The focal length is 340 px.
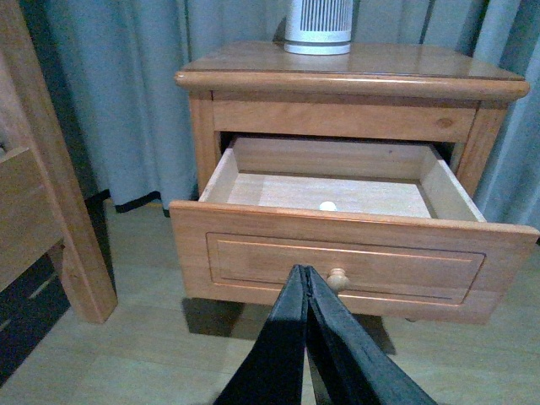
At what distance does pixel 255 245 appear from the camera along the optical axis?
0.36 m

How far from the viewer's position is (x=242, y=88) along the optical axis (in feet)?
1.53

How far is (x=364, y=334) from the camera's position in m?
0.07

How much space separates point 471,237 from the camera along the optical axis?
0.32 meters

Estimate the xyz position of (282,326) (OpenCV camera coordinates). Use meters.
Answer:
(0.003, 0.026, 0.073)

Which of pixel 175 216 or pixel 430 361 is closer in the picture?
pixel 175 216

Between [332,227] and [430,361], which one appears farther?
[430,361]

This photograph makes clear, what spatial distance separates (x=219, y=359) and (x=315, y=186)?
368 mm

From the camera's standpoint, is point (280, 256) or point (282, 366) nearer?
point (282, 366)

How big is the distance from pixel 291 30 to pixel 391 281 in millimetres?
468

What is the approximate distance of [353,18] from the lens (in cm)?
71.3

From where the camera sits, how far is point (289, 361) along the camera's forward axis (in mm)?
63

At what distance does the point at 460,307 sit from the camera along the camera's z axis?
0.37 metres

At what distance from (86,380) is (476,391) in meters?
0.68

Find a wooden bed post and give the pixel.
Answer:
[59,194]

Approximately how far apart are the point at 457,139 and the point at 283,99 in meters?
0.25

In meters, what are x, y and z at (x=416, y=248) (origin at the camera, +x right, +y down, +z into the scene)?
(0.147, 0.041, 0.337)

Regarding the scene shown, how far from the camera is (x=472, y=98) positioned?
0.44m
